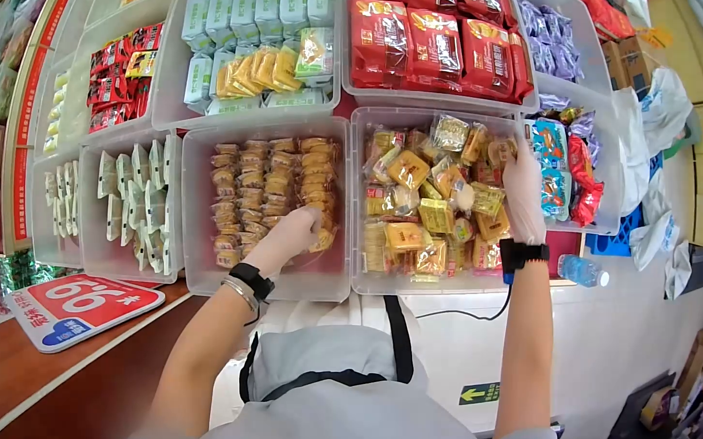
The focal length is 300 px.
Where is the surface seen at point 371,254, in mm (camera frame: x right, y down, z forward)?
(35, 60, 515)

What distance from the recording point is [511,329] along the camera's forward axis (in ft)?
1.082

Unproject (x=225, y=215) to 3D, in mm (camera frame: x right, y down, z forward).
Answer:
(-249, -11, 554)

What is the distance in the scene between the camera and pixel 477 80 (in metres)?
0.345

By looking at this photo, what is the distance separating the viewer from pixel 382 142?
1.624 feet

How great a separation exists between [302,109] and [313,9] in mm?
178

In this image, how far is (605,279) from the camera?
44.9cm

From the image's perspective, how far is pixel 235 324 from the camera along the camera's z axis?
337 millimetres

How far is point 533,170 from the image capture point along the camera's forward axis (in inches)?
14.75

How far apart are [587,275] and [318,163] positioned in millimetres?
632

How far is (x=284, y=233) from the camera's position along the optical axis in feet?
1.448

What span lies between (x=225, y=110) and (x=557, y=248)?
769 millimetres

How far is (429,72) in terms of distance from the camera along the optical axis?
351 millimetres

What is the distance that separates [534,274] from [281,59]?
0.478 meters

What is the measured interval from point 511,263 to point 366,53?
0.336 metres

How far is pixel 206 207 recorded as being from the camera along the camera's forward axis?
537mm

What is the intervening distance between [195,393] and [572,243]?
0.806 metres

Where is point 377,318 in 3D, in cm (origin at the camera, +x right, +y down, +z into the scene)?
(4.3, 16.0, 46.3)
